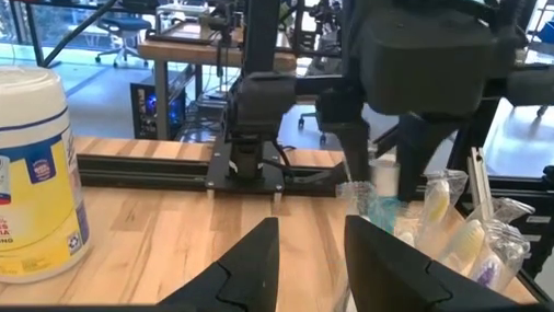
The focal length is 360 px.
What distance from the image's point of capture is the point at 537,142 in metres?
3.198

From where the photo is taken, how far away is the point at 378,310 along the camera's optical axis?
78 millimetres

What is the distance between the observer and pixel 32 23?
12.254 ft

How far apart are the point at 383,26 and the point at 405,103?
0.038 m

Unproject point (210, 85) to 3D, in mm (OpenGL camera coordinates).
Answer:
(-587, 622, -3175)

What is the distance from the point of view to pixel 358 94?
7.99 inches

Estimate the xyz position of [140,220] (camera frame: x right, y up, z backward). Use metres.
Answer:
(-0.191, -0.091, -0.498)

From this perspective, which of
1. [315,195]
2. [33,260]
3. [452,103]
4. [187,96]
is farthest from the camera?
[187,96]

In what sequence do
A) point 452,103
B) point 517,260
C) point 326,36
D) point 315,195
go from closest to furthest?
point 452,103 → point 517,260 → point 315,195 → point 326,36

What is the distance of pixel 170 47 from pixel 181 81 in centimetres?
77.7

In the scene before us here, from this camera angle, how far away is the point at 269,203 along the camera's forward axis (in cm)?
56.6

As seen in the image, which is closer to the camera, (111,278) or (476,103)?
(476,103)

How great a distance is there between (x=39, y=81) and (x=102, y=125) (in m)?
2.694

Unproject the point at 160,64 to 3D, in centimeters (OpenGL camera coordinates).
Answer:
(-56.9, 44.9, -174.8)

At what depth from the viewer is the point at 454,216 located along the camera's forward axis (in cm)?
57.7

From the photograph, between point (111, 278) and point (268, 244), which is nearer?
point (268, 244)

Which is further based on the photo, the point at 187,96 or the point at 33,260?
the point at 187,96

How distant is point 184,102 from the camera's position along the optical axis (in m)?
2.559

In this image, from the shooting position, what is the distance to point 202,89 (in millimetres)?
2941

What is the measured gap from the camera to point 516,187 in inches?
25.59

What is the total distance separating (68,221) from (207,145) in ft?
1.218

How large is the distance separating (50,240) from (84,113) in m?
2.962

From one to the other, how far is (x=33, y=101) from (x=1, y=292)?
0.686 ft
